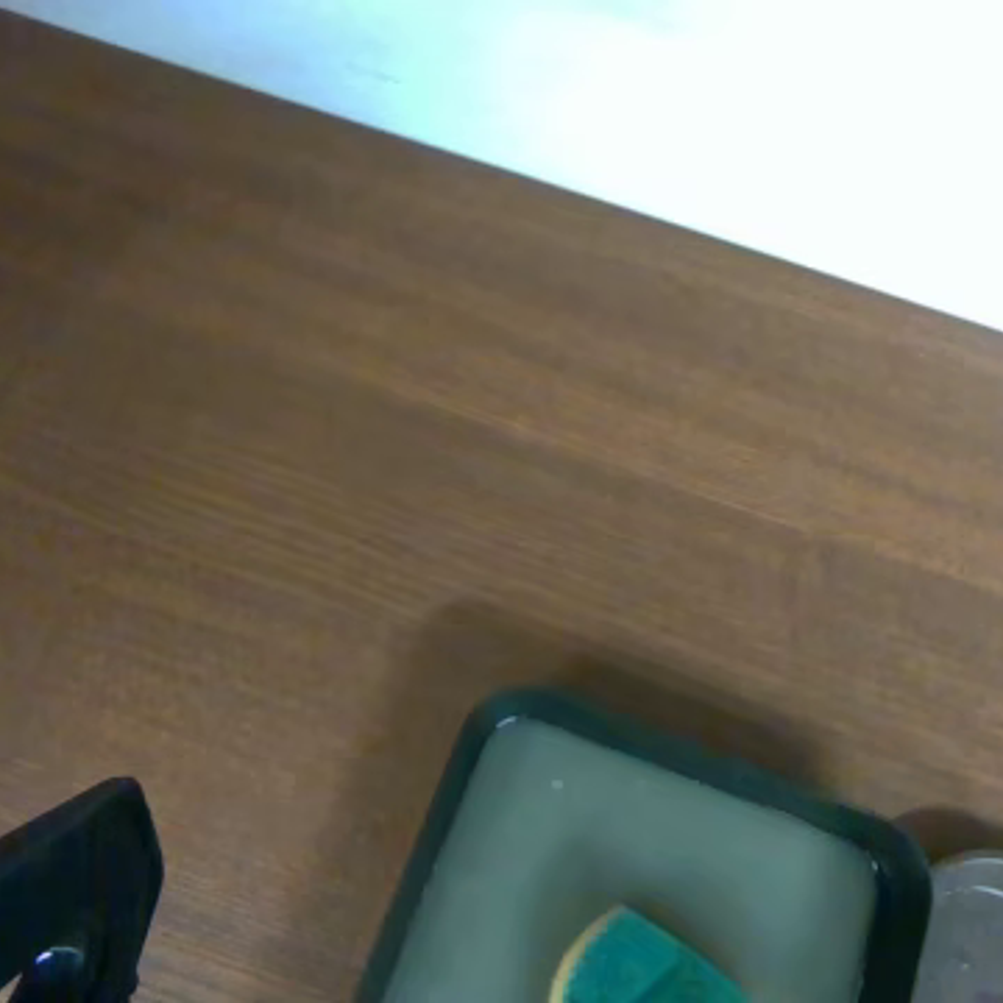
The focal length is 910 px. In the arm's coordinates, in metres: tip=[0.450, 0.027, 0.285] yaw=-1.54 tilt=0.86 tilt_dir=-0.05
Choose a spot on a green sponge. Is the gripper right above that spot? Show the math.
Green sponge: pixel (628, 962)
Spot straight below the gripper: (531, 869)
Gap right in the image ~ 0.036 m
Gap up in the image ~ -0.032 m
Image right, in the arm's axes = (cos(yaw), sin(yaw)) = (cos(-1.54), sin(-1.54)) = (0.031, -1.000)
Image up, in the arm's axes = (-sin(yaw), cos(yaw)) = (1.000, 0.031)
Move = gap right * image right + gap up * image up = 0.036 * (0.031, -1.000) + (-0.032) * (1.000, 0.031) = (-0.031, -0.037) m
Goal = tip + move = (0.450, 0.027) + (-0.031, -0.037) = (0.419, -0.010) m
Distance to move = sqrt((-0.031)**2 + (-0.037)**2) = 0.048 m
Lined up (within 0.02 m)? 0.048 >= 0.02, so no
